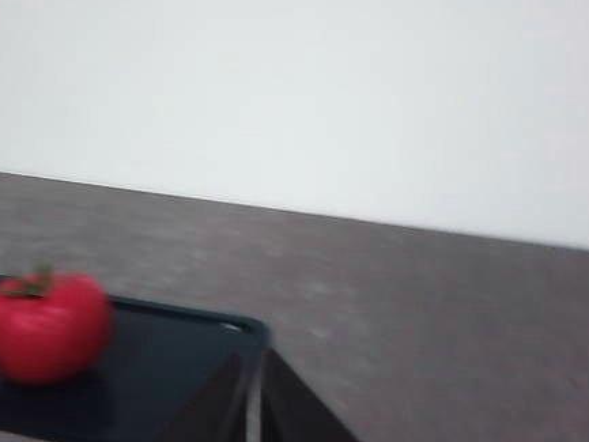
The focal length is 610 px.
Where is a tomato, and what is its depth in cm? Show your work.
Location: (42, 325)
Opposite edges: (29, 274), (62, 378)
Span in pixels = √((62 − 29)² + (378 − 274)²) = 109 px
Real span ≈ 7.4 cm
Distance from the camera = focal length × real span ÷ span in pixels = 610 × 7.4 ÷ 109 = 41.4 cm
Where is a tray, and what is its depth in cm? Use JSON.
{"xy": [173, 377], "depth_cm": 42.8}
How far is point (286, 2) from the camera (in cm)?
67.8
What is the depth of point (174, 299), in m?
0.537
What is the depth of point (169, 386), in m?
0.418
